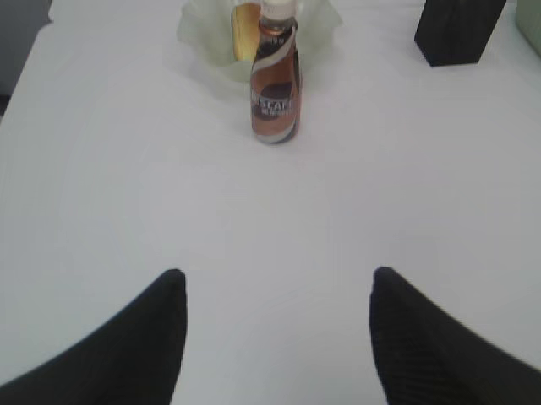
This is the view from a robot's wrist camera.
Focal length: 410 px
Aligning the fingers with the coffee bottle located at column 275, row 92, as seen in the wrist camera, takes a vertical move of 1.3 centimetres up.
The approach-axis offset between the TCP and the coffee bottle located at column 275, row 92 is 33.1 centimetres.
